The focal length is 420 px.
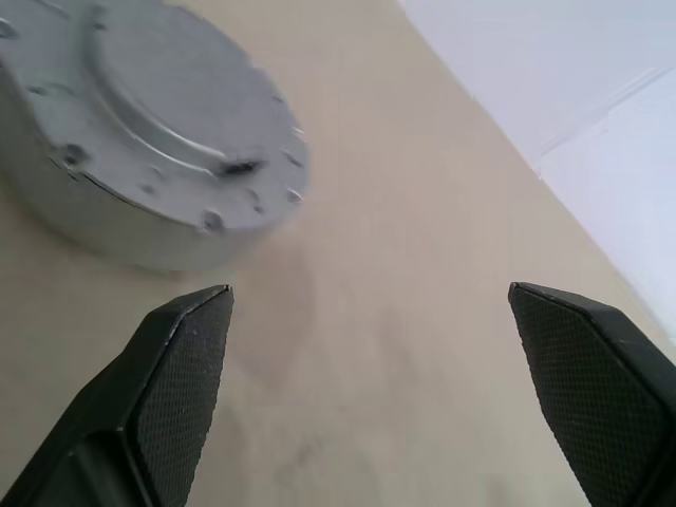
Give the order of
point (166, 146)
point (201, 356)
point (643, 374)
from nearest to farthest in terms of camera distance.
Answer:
point (643, 374)
point (201, 356)
point (166, 146)

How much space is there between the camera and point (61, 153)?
9.5 cm

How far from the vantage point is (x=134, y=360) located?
0.213 feet

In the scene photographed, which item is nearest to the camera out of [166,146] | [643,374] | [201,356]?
[643,374]

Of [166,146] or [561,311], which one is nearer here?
[561,311]

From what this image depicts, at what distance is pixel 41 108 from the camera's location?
0.096 m

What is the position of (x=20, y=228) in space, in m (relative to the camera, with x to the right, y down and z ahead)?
(-0.083, -0.008, 0.107)

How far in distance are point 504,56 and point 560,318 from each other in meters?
0.561

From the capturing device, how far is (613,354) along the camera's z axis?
65 mm

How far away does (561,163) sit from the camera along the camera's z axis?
583mm

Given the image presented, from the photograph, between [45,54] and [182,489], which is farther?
[45,54]

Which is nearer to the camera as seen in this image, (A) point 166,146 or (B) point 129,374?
(B) point 129,374

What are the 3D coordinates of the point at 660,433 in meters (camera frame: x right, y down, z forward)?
(0.044, 0.024, 0.056)

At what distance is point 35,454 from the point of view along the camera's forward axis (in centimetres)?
5.5

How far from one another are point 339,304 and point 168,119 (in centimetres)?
9.9

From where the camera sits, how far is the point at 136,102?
0.110 metres

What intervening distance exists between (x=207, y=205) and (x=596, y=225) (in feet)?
2.140

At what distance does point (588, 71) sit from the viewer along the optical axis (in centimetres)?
51.4

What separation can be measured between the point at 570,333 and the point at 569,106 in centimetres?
57.8

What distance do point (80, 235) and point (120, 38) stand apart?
0.191 feet

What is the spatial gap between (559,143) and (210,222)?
1.933 ft

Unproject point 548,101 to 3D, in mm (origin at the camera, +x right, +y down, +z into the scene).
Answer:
(283, -211, 547)

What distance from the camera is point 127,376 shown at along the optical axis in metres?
0.062
